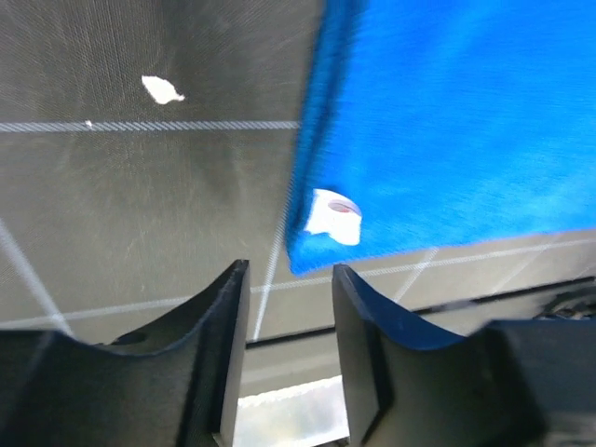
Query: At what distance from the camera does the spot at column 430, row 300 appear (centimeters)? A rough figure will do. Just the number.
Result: 30
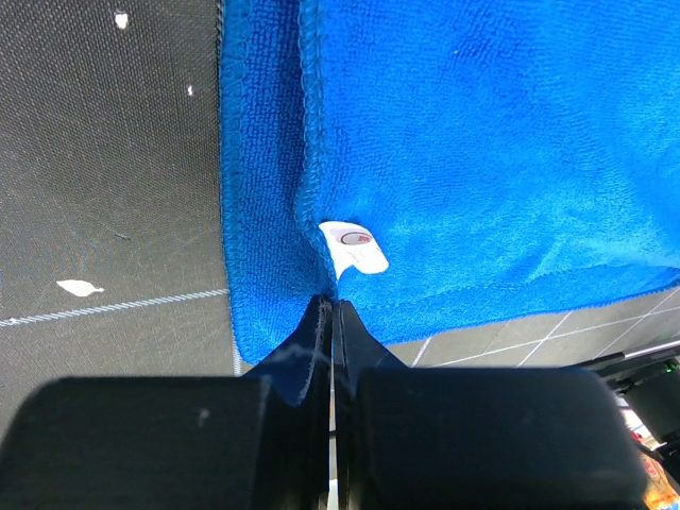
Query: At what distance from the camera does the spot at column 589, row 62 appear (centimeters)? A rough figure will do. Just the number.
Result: 11
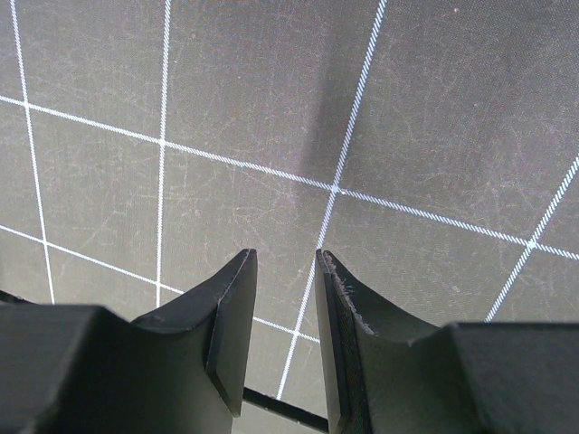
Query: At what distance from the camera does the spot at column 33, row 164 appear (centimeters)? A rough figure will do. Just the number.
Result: 25
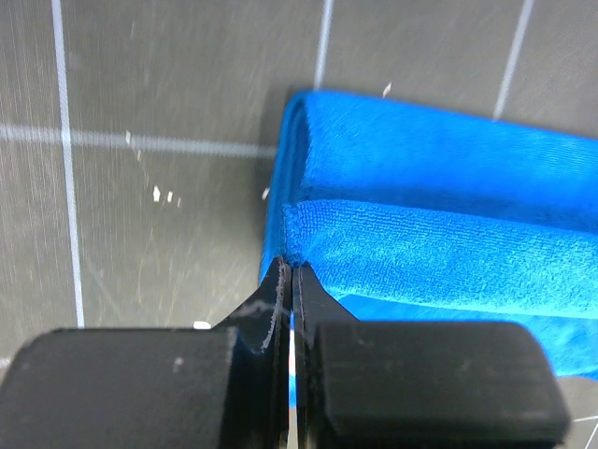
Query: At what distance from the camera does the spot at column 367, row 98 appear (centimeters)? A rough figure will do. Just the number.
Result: 17
